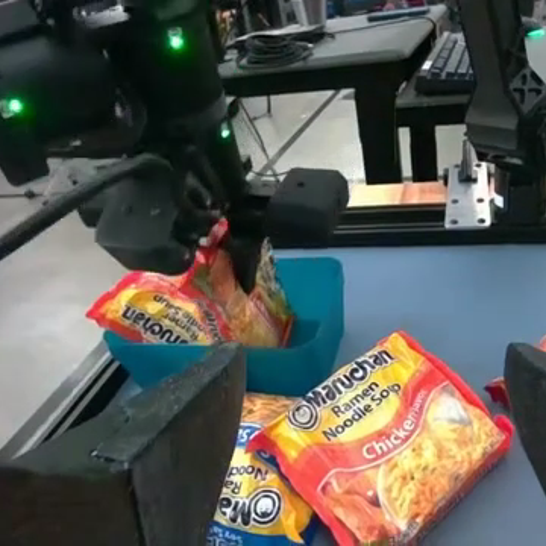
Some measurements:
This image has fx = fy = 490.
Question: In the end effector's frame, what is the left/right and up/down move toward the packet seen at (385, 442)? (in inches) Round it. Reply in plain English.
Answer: The planar move that aligns the end effector with the packet seen at (385, 442) is 1 inch right and 6 inches down.

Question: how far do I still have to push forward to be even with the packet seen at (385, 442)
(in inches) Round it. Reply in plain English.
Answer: Looking down the gripper's axis, the fingertips are behind the packet seen at (385, 442) by 6 inches.

